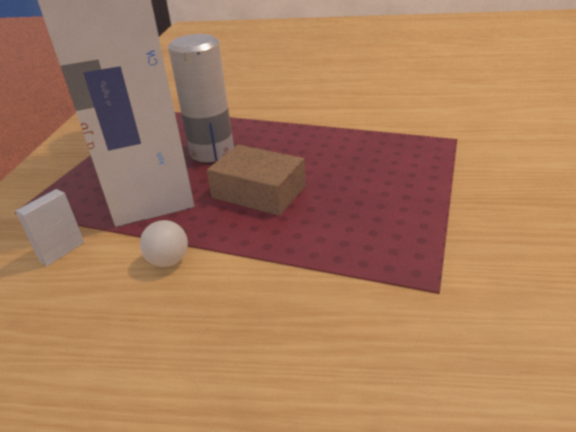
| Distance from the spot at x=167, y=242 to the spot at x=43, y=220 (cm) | 11.3 centimetres |
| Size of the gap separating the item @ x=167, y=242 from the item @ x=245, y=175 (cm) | 7.5 centimetres |
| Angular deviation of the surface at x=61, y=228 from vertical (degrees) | 0 degrees |
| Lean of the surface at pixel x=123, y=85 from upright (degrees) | 0 degrees |
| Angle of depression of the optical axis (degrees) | 36 degrees |
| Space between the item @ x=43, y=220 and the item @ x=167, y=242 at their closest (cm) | 7.2 centimetres |
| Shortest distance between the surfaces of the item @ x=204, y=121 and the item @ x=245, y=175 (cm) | 3.1 centimetres |
